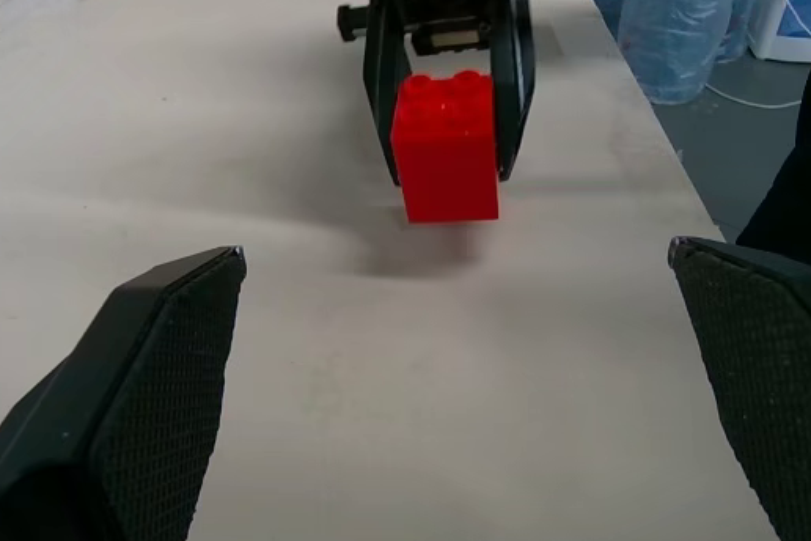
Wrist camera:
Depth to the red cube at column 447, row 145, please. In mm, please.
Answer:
185 mm
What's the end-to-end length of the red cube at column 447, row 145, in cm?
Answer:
4.5 cm
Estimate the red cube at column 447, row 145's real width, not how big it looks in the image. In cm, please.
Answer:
3.0 cm
